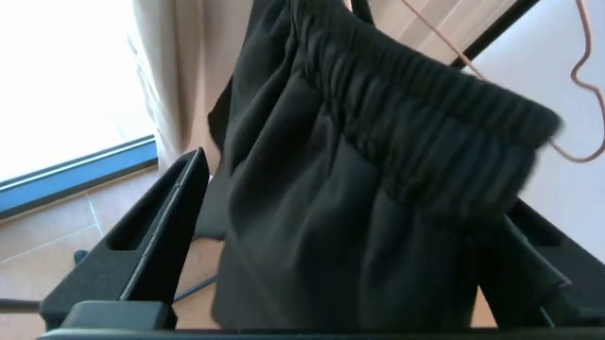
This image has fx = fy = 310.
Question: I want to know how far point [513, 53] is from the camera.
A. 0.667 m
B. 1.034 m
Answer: B

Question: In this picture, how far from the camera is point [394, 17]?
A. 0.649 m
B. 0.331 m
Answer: A

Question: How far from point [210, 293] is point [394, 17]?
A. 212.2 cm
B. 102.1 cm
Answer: B

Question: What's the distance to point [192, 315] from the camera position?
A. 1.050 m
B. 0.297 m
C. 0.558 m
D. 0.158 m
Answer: A

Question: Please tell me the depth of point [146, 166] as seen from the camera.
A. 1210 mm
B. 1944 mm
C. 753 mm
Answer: A

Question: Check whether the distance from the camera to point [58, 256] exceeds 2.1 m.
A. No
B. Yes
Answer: A

